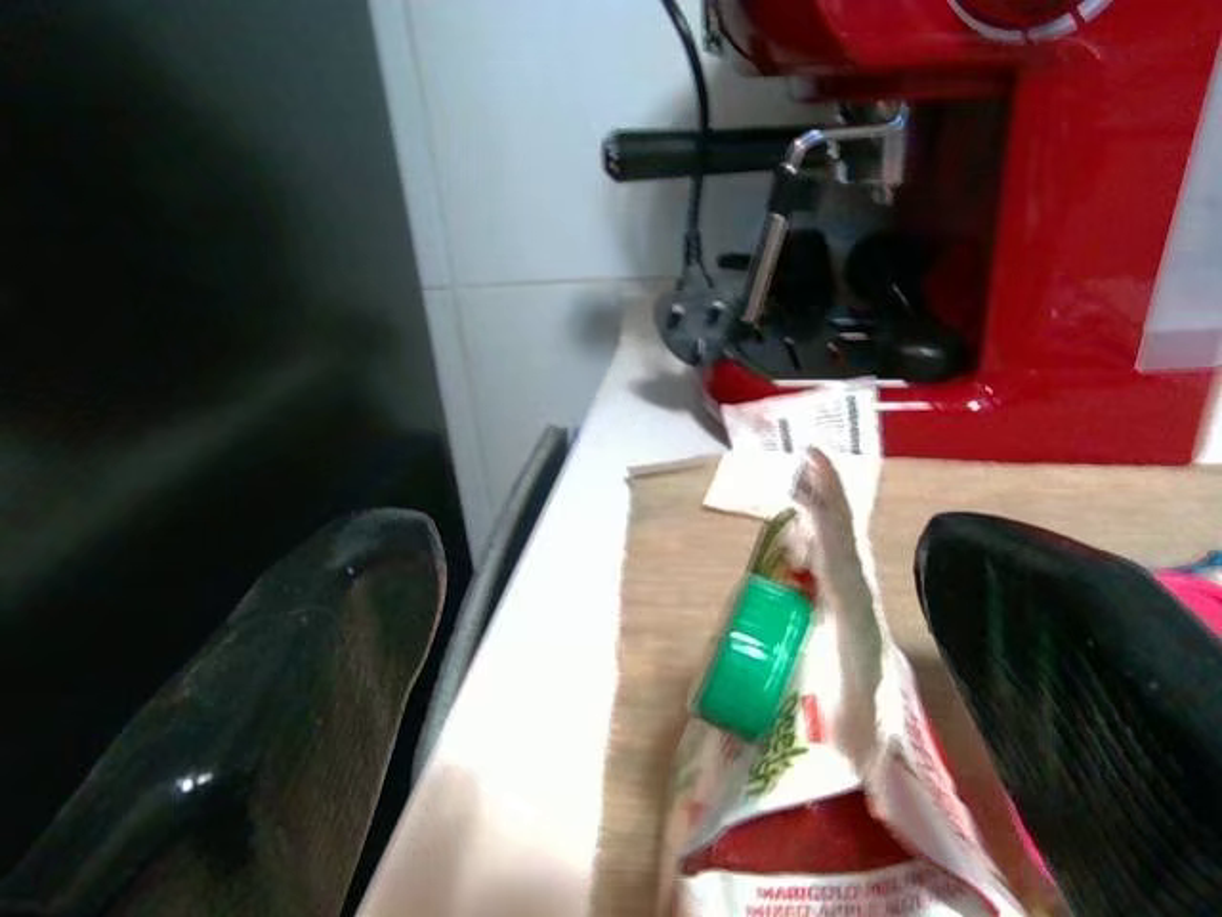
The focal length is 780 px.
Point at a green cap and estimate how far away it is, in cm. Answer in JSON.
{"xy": [745, 686], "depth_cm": 14.4}
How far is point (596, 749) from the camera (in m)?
0.247
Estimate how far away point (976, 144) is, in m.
0.357
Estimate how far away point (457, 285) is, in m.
0.573
